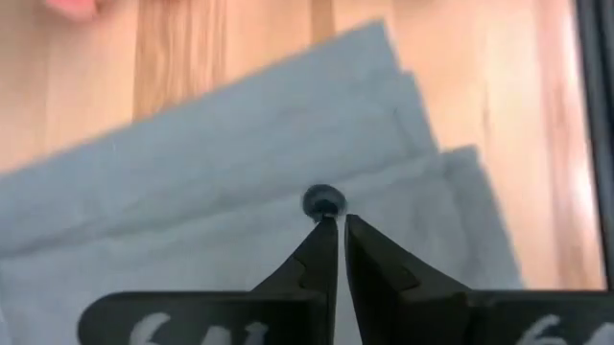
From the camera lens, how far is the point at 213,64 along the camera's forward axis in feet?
0.518

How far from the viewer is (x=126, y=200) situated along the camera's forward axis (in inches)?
5.66

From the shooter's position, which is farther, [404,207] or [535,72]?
[535,72]

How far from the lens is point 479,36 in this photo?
0.164 metres

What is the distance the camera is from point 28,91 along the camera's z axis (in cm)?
15.3

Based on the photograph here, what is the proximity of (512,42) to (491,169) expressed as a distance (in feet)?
0.231

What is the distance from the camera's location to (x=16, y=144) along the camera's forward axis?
0.493 ft

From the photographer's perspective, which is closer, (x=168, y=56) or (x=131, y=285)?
(x=131, y=285)

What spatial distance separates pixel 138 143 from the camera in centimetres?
14.9

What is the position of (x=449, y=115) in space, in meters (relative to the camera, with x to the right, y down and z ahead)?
(0.071, -0.031, 0.159)

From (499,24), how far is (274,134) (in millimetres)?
135

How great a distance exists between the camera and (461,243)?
0.461 feet

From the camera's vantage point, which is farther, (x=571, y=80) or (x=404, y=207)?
(x=571, y=80)

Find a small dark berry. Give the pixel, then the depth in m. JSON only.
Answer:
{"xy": [322, 200], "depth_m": 0.143}

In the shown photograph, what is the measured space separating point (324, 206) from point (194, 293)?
0.108 m

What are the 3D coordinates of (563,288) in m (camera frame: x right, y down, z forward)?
(0.124, 0.056, 0.151)

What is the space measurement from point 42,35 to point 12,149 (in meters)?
0.060

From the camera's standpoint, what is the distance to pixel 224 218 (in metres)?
0.142
